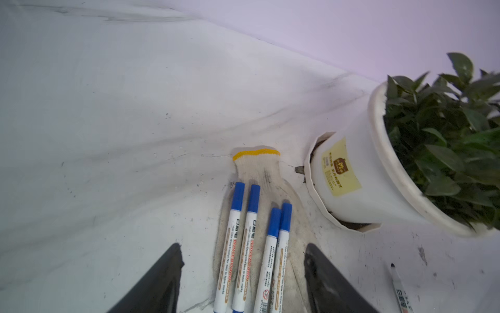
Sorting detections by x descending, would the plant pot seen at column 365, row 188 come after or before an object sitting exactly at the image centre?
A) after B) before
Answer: B
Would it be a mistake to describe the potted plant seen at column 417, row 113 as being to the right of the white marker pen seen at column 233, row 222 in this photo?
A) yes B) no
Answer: B
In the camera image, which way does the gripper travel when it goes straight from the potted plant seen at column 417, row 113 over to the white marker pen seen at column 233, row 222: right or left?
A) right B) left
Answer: B
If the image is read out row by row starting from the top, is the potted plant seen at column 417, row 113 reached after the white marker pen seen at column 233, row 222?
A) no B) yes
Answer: A
